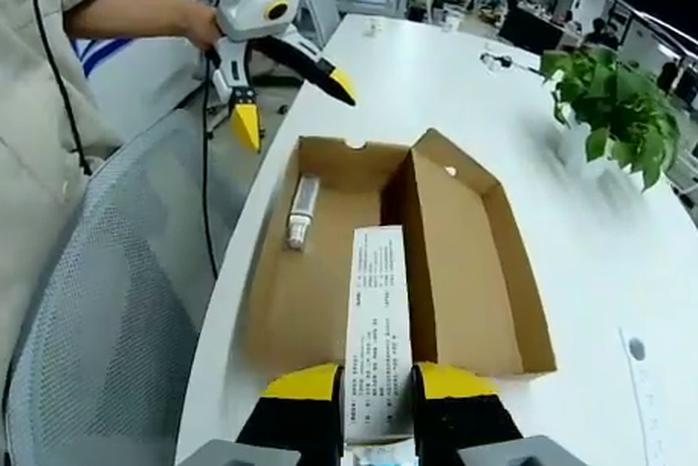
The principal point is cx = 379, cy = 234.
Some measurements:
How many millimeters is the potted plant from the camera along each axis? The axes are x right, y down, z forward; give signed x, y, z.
(436, -228, 463)

